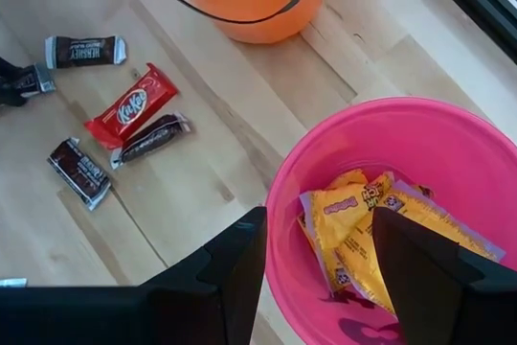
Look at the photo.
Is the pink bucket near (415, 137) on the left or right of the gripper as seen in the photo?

Right.

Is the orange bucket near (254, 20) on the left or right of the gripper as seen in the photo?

Left.

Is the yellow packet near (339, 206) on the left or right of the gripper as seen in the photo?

Right.

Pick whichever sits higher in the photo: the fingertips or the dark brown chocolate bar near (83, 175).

The dark brown chocolate bar near (83, 175).

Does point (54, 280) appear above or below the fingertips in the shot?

Below.

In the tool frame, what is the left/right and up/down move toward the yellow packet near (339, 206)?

Right 0.018 metres, down 0.045 metres.

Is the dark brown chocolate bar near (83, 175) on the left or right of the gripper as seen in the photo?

Left.

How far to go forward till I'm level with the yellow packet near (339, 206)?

Roughly 0.102 metres.

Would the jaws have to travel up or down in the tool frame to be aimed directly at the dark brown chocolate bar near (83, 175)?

Down.

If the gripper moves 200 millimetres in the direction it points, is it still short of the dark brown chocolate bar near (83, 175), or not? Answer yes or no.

No.

